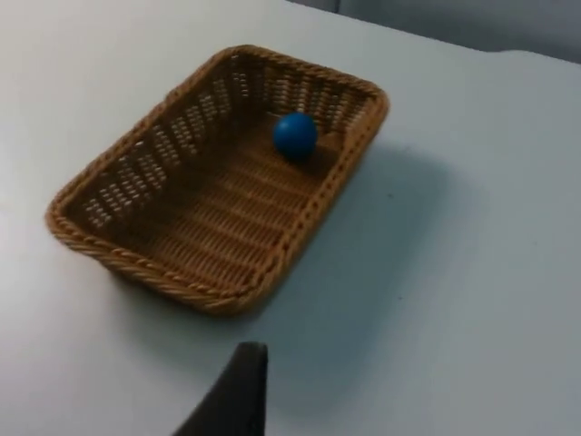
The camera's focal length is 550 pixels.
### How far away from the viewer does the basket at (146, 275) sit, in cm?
40.0 cm.

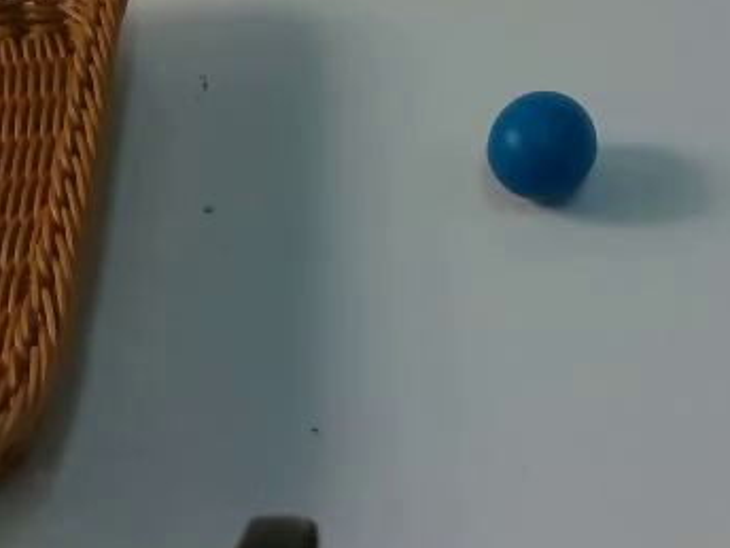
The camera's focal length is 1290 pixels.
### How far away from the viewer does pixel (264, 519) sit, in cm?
42.8 cm.

